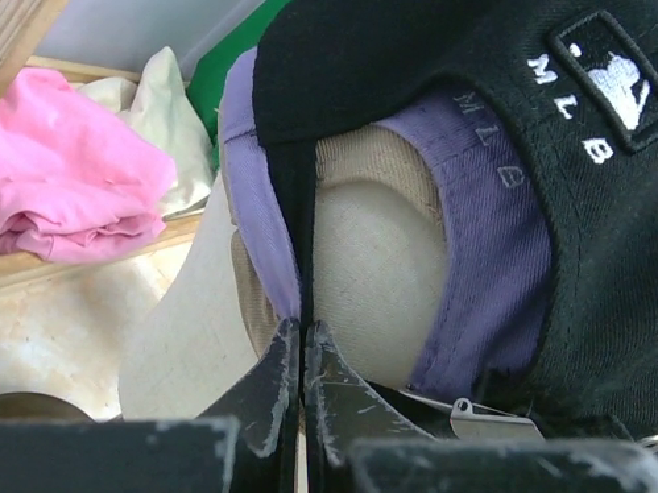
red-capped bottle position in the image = can't see any red-capped bottle
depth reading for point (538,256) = 14.5cm
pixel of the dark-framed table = no dark-framed table visible
